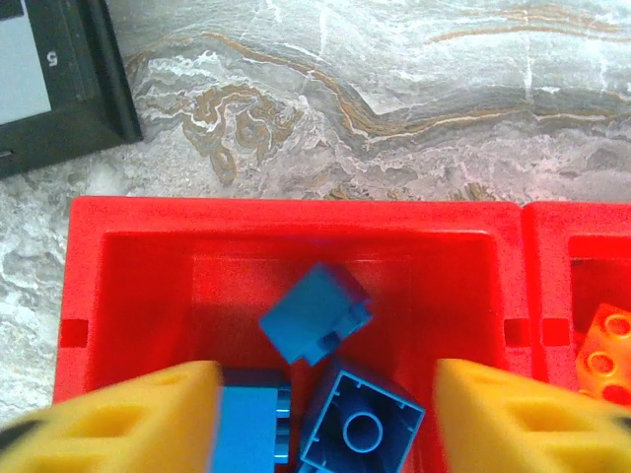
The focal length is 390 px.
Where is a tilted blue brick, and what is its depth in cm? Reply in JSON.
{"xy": [315, 313], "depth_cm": 14.0}
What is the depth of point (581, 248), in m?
0.129
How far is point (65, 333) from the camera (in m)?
0.095
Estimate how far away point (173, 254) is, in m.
0.145
